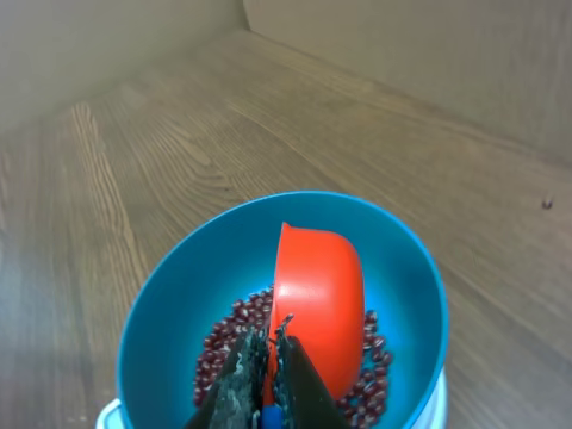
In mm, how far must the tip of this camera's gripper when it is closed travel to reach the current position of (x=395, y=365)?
149

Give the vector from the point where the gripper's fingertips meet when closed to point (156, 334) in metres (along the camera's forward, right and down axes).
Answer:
(0.132, -0.074, 0.036)

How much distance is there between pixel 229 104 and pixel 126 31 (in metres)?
0.367

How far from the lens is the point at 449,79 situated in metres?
0.426

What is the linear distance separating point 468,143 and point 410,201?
4.08 inches

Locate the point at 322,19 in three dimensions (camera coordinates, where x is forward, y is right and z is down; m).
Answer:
(0.585, 0.055, -0.296)

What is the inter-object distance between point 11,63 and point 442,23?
78.4cm

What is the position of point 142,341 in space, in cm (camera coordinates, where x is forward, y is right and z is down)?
(21.6, -8.1, 7.1)

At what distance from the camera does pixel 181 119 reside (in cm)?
62.3

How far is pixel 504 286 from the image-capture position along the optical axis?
11.16 inches

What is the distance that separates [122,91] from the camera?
2.625 feet

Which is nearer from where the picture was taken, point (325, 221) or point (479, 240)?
point (325, 221)

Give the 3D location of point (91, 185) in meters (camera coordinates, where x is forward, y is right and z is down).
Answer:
(0.544, -0.278, -0.042)

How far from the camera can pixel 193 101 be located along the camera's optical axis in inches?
26.10

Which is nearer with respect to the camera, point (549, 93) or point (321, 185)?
point (549, 93)

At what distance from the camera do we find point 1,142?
2.536ft

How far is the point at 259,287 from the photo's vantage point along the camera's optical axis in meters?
0.281

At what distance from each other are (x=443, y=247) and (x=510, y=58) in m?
0.184

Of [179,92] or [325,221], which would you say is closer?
[325,221]

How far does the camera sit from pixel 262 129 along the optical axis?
53.4 cm

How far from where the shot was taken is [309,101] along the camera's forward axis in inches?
21.90

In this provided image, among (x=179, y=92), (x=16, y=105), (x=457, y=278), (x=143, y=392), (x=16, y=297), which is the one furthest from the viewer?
(x=16, y=105)

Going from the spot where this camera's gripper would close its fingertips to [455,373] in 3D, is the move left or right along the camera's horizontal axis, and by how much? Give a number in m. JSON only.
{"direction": "right", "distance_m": 0.111}

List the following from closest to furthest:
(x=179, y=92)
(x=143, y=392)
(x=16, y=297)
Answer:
(x=143, y=392)
(x=16, y=297)
(x=179, y=92)

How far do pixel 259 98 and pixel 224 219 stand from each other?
393mm

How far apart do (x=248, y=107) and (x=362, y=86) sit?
6.78 inches

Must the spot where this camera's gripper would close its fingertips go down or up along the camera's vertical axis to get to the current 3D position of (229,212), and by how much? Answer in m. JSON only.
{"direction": "up", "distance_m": 0.036}
